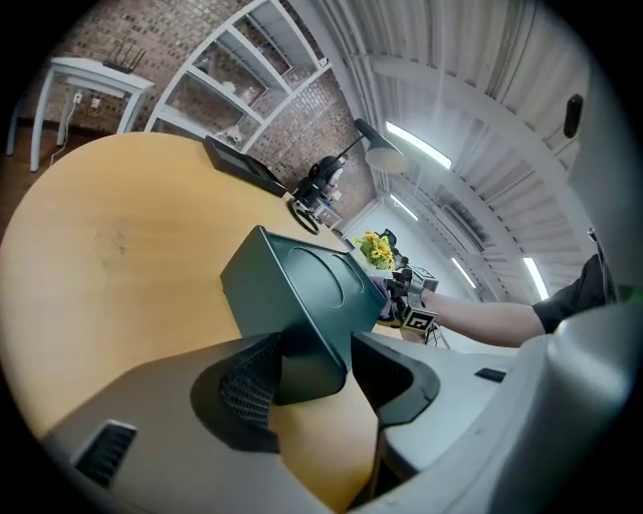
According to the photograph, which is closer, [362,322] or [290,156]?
[362,322]

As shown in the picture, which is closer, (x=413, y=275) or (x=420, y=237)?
(x=413, y=275)

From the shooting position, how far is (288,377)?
0.315 ft

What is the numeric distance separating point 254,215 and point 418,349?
356 mm

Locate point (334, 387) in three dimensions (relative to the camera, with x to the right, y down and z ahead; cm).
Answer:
(0.8, 8.6, 8.1)

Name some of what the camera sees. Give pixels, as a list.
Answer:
- tray [301,301]

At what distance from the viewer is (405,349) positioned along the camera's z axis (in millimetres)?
63

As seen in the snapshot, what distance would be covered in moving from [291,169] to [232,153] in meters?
2.455

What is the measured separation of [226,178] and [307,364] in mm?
450

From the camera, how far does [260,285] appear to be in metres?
0.113

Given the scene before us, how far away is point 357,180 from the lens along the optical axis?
4126mm

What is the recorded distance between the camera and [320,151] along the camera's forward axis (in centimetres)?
263.4

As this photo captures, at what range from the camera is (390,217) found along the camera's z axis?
508.5 cm

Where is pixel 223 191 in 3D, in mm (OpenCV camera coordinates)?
(-215, -142, 284)

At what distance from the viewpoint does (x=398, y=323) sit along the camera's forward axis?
0.919 ft

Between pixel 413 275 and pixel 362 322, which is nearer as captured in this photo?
pixel 362 322

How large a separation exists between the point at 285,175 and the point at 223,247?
2929 mm

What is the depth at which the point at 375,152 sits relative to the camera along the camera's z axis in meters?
0.428
